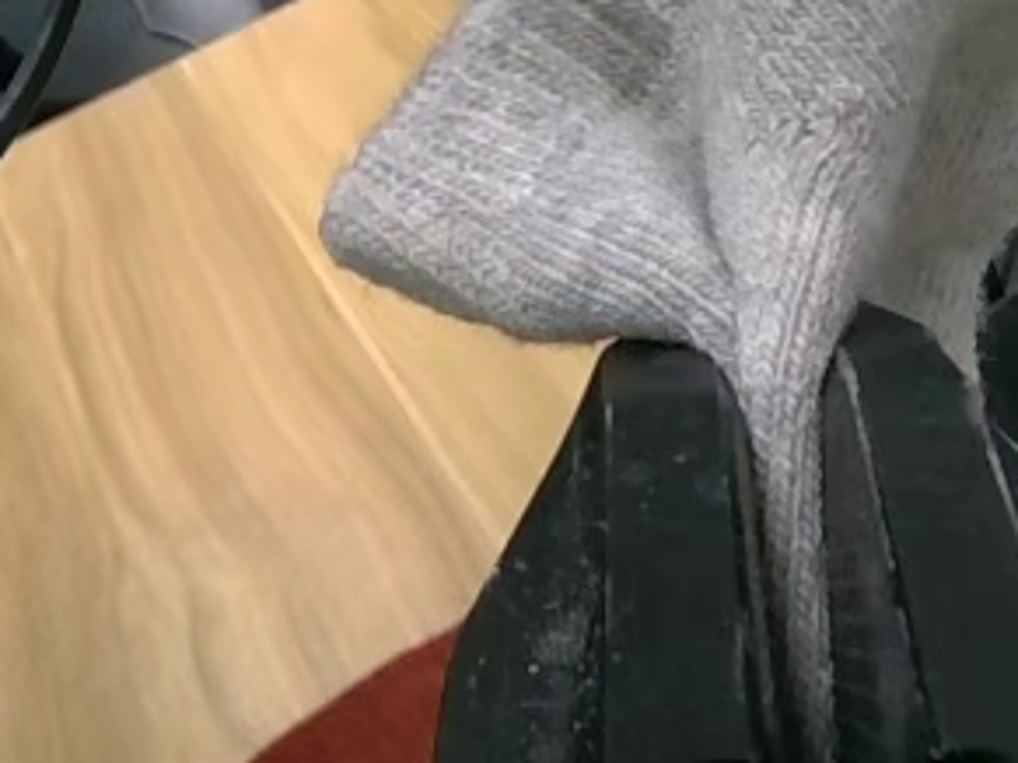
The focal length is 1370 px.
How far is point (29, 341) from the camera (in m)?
0.421
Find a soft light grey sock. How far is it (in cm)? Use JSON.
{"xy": [760, 85], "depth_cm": 9.1}
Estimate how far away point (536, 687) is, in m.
0.064
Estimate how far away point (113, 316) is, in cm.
42.1
